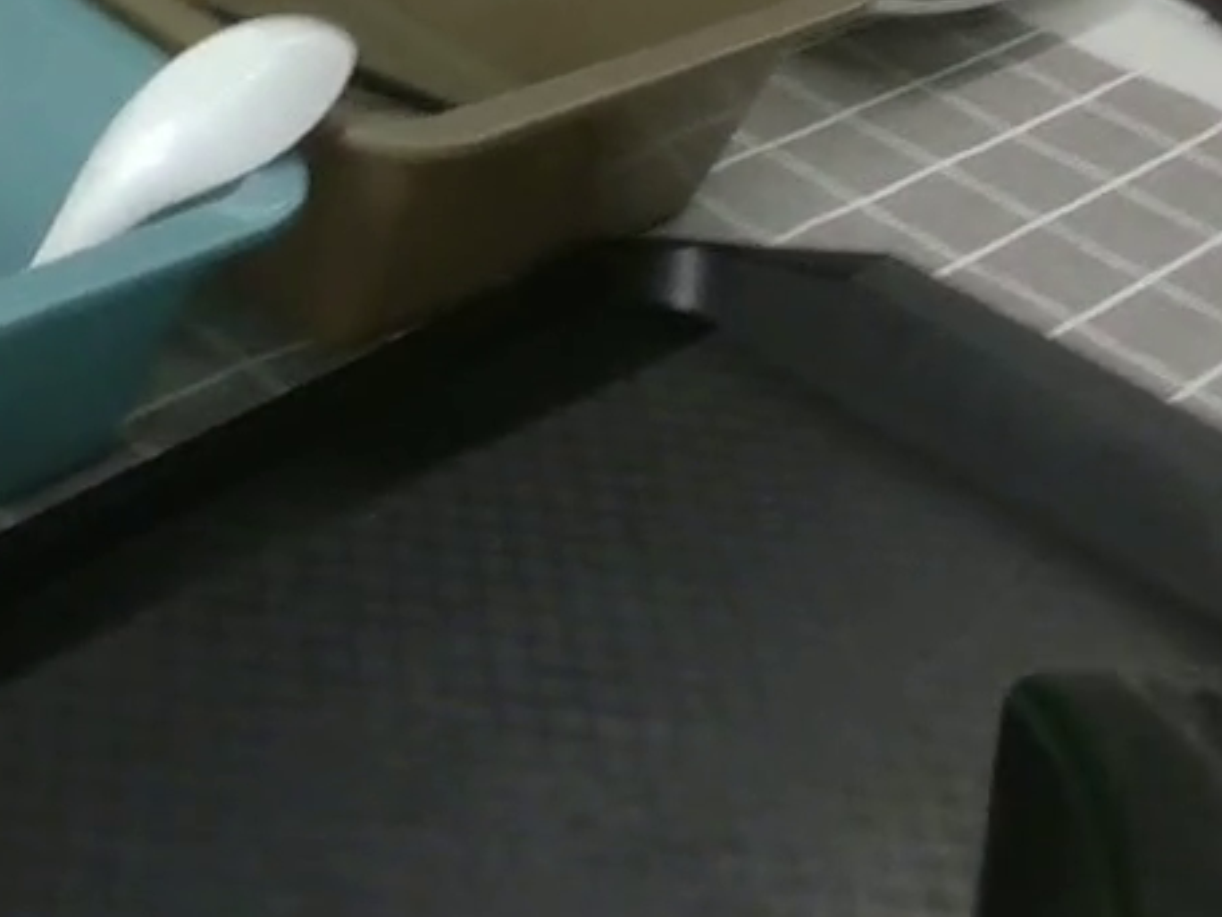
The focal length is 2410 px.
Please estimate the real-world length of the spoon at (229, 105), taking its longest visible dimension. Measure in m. 0.077 m
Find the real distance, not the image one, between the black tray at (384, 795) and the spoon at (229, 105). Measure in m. 0.159 m
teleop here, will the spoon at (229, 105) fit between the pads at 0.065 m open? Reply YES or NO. YES
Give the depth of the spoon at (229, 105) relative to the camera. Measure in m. 0.560 m
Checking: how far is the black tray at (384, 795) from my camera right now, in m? 0.511 m
